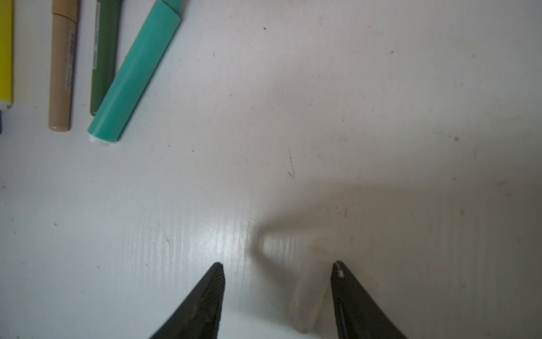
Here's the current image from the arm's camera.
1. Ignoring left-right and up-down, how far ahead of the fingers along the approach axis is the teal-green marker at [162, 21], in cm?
8.1 centimeters
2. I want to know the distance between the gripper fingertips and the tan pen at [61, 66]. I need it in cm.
20.7 centimeters
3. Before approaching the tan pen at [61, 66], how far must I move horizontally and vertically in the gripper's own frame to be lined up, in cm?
left by 16.2 centimeters; up by 8.6 centimeters
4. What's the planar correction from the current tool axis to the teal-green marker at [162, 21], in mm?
left by 72 millimeters; up by 110 millimeters
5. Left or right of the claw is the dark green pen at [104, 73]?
left
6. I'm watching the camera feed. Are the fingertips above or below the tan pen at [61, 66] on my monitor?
below
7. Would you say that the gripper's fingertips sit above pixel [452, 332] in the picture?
yes
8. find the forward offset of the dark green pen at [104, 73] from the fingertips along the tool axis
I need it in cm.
8.2 centimeters
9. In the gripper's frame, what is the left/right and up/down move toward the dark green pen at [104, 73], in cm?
left by 12.1 centimeters; up by 8.3 centimeters
